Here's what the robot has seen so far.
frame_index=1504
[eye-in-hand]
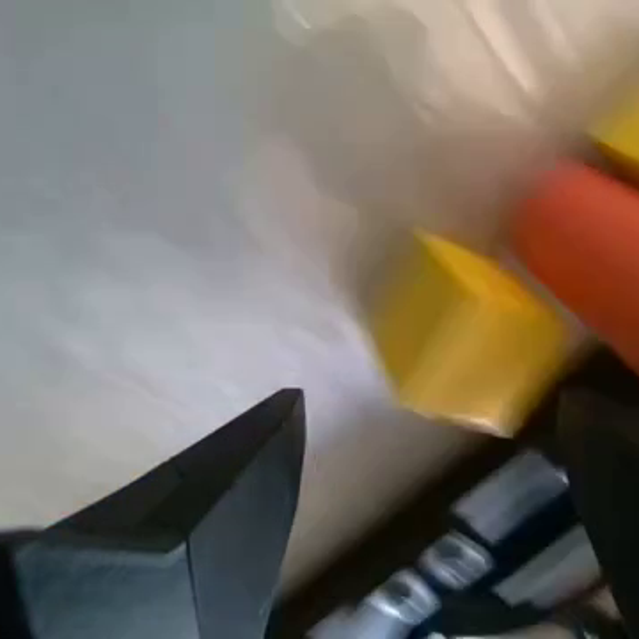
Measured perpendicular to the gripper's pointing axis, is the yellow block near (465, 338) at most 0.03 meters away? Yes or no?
yes

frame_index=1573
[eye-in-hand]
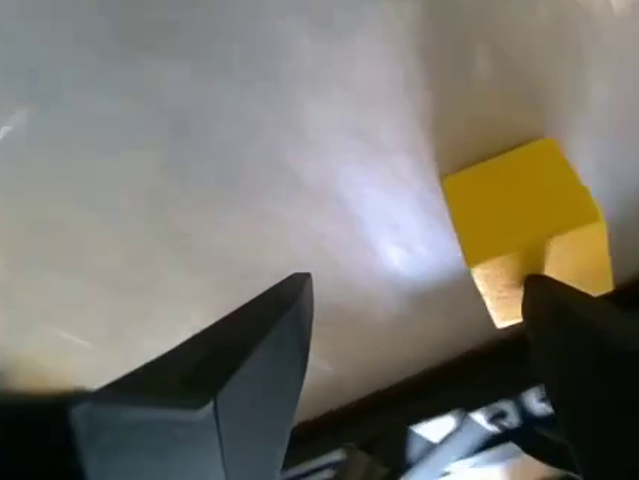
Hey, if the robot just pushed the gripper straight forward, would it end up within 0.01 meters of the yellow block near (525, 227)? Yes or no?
no

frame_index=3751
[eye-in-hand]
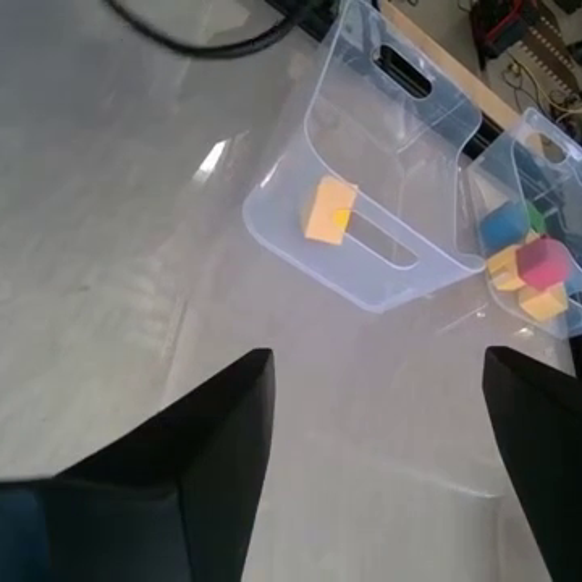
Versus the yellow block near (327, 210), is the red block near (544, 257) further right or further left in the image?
right

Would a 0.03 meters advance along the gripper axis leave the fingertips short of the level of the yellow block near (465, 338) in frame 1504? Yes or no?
no

